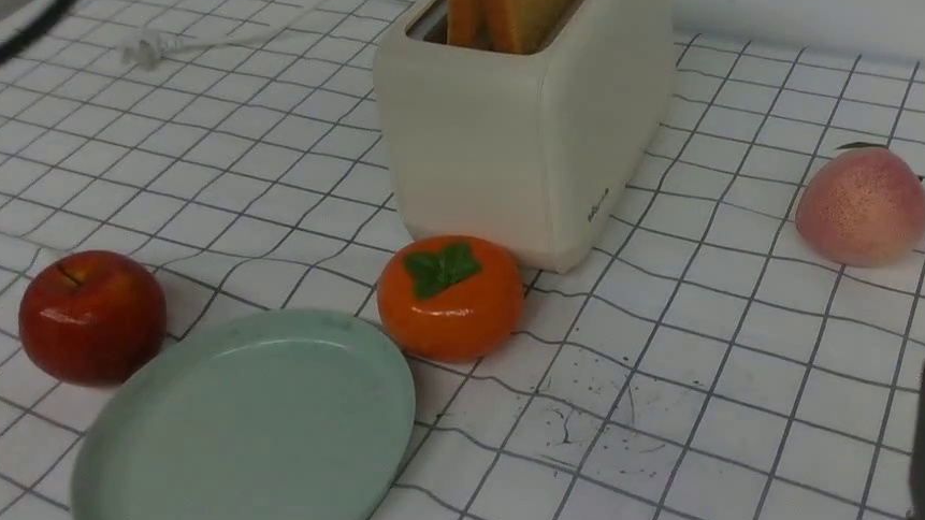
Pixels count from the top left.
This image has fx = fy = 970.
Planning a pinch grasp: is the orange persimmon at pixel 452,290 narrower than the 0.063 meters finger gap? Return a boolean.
false
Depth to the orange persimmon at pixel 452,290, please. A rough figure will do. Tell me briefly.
Close to 0.57 meters.
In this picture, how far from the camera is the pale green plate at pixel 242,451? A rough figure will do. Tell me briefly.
0.55 meters or so.
